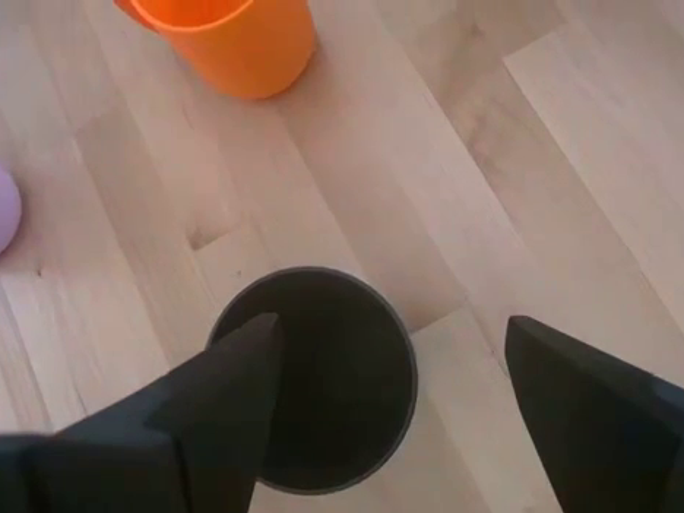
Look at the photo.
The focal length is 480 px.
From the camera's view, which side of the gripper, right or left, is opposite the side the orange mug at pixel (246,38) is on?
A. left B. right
B
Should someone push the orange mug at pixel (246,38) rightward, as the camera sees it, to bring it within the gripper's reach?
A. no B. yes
B
